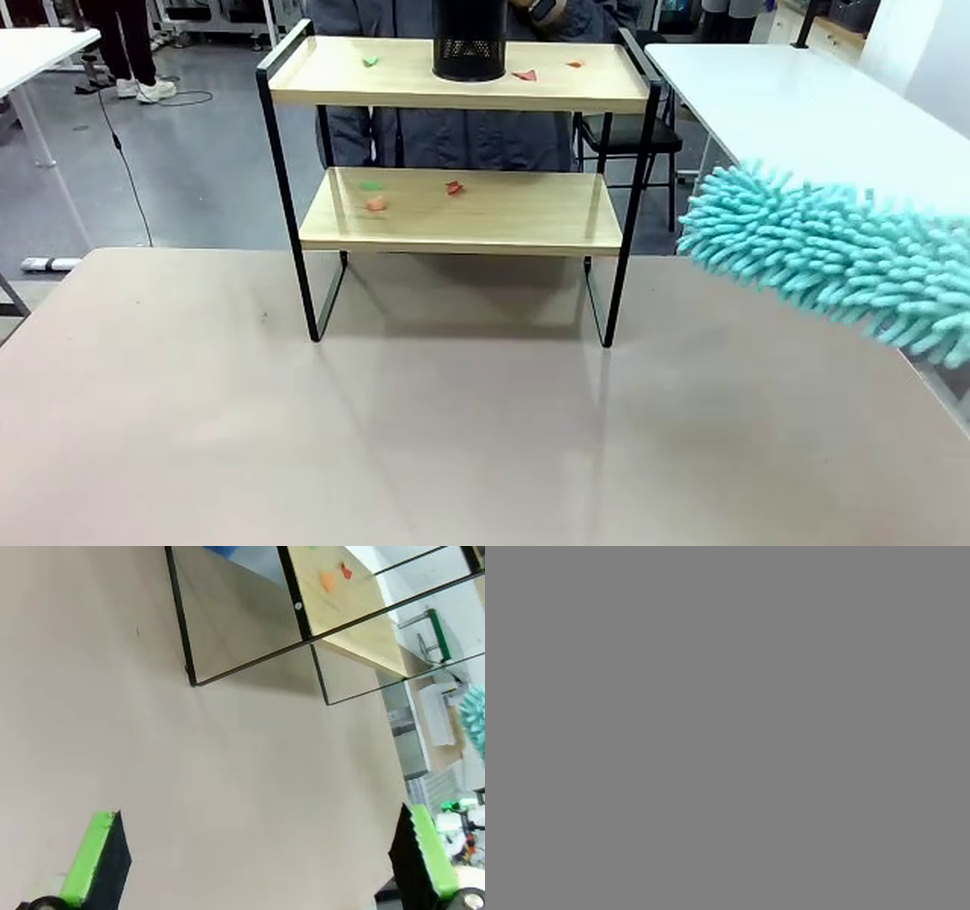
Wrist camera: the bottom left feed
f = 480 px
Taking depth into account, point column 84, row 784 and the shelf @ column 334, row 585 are 382 millimeters apart.
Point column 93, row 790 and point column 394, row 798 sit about 862 millimeters from each other.
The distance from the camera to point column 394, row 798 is 1101 millimeters.
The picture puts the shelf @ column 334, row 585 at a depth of 574 millimeters.
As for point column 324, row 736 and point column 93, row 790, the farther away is point column 324, row 736.
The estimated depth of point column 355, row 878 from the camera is 802 millimeters.
